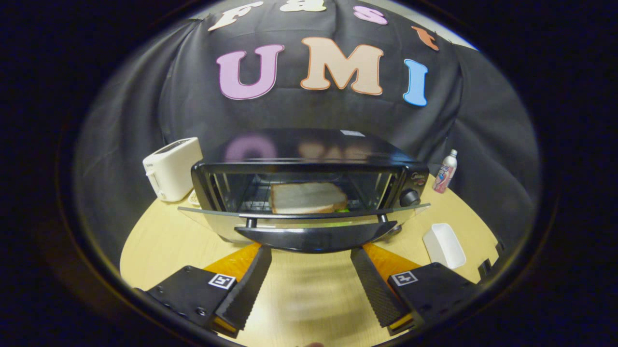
I need to know if the point at (202, 100) is closer than 32 cm to the camera. Reply YES or NO.
Answer: NO
I need to know if the point at (396, 171) is closer than 30 cm to the camera. Reply YES or NO.
Answer: YES
I need to know if the point at (270, 172) is closer than 31 cm to the camera. Reply YES or NO.
Answer: YES
I need to know if the point at (428, 155) is closer than 40 cm to the camera. Reply YES or NO.
Answer: NO
I need to know if the point at (440, 172) is closer than 80 cm to the camera. Reply YES or NO.
Answer: YES
